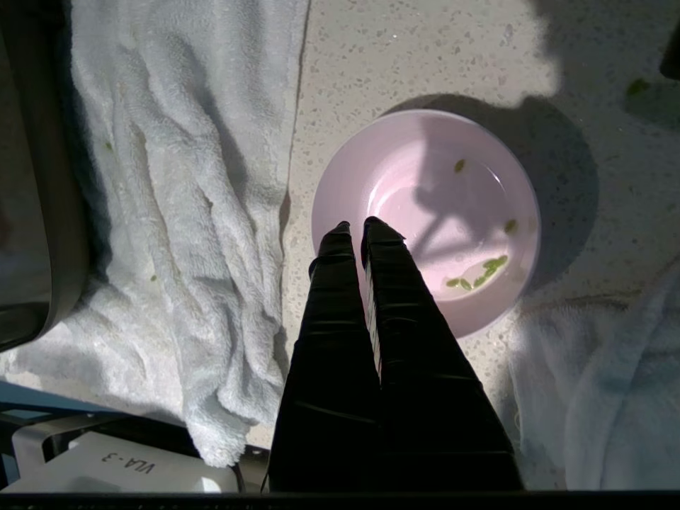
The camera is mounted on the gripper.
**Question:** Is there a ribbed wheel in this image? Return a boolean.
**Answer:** False

